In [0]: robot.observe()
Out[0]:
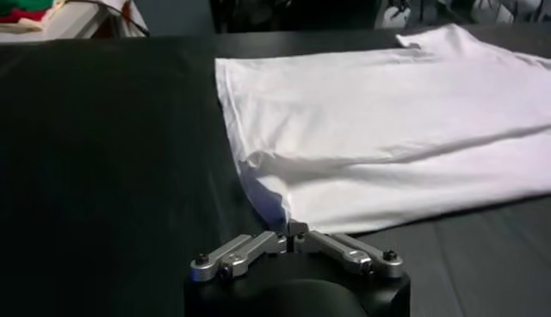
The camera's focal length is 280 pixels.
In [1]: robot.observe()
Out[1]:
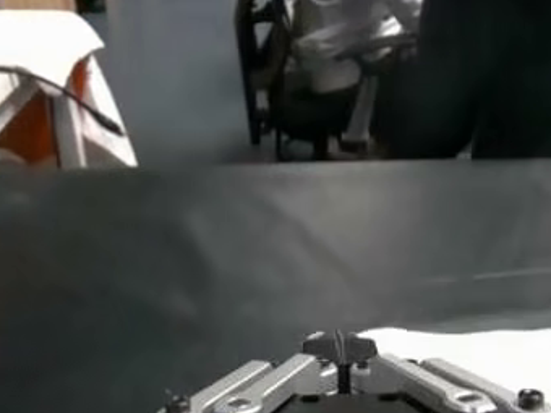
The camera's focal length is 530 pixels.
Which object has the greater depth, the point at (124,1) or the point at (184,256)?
point at (124,1)
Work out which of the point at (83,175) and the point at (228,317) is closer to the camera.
point at (228,317)
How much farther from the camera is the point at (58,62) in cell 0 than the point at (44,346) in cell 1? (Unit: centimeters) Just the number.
15.4
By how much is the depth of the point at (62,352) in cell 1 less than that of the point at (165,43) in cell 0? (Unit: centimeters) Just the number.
20.3
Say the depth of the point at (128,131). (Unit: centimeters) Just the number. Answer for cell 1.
245.0
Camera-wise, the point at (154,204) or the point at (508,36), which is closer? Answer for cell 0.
point at (154,204)
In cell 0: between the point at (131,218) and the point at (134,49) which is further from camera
point at (134,49)
